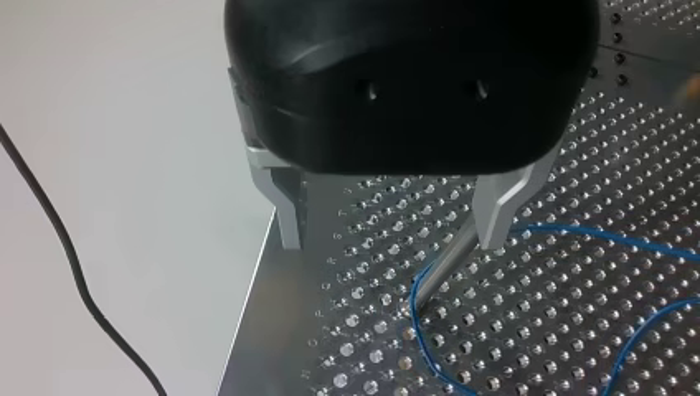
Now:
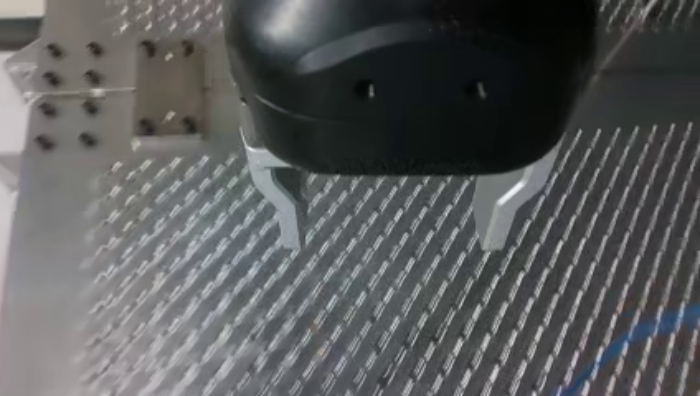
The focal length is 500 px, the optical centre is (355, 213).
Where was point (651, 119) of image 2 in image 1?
out of view
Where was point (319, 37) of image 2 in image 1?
moved
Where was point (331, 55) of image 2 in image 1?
moved
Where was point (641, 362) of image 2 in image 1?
out of view
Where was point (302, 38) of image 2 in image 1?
moved
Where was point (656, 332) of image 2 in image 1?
out of view
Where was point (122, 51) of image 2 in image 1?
out of view
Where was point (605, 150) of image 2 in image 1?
out of view
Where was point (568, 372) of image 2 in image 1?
out of view
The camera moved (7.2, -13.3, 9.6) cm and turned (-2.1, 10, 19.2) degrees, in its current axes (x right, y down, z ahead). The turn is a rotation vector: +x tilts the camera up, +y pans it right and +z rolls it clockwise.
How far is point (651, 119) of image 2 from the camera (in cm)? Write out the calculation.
Same point in image 1: out of view, so can't triangulate
Estimated depth ≈ 46.6 cm
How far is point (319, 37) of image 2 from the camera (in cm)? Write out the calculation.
Same point in image 1: it moved, so can't triangulate
Estimated depth ≈ 7.0 cm
